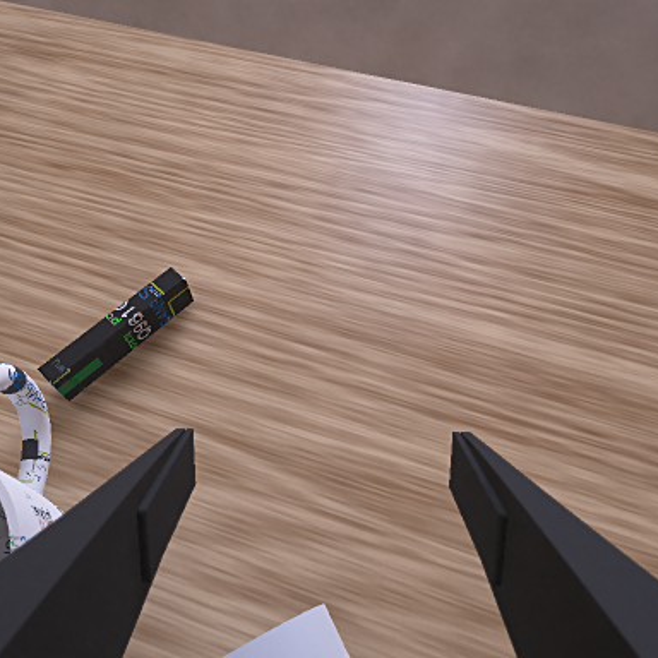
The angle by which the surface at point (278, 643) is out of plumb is 59°.
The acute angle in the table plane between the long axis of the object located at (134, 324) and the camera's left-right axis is 48°.
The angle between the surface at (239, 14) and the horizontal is 90°.
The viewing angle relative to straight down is 30°.
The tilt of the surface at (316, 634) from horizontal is 55°.
